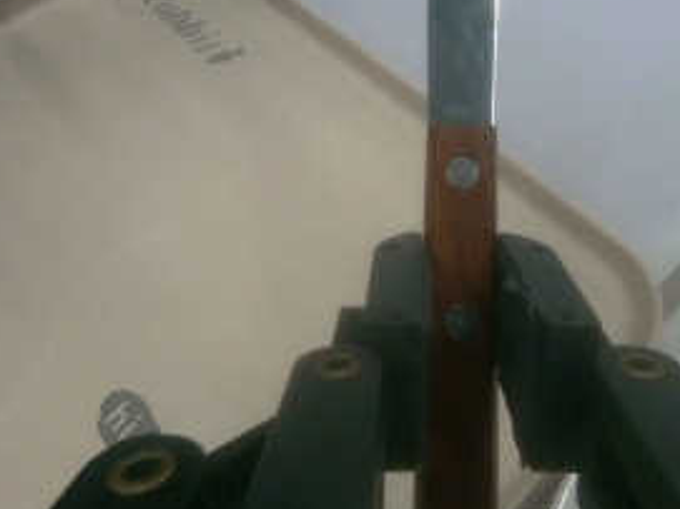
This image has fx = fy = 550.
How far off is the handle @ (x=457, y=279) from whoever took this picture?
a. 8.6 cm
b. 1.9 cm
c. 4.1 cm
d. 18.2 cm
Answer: a.
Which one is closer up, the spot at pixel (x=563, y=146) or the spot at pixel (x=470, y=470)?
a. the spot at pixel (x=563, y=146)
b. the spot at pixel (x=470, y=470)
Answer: b.
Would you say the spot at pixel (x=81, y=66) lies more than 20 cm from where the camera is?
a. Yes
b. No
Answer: a.
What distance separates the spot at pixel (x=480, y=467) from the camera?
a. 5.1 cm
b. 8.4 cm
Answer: b.
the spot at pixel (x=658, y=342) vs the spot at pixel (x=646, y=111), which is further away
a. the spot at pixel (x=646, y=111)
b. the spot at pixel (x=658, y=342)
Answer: a.
